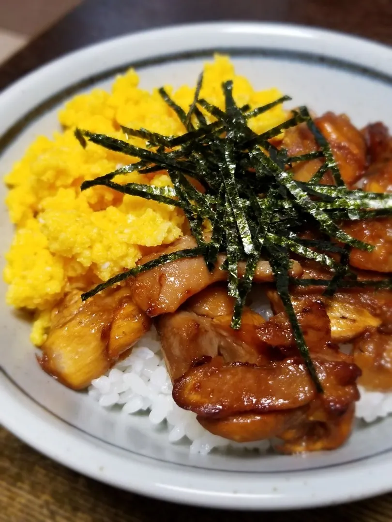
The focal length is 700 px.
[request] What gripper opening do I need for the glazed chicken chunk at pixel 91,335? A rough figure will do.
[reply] Approximately 3 centimetres
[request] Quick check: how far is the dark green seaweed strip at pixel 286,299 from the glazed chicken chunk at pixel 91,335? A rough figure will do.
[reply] Approximately 7 centimetres
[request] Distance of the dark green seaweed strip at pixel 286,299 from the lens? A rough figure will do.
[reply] Approximately 24 centimetres
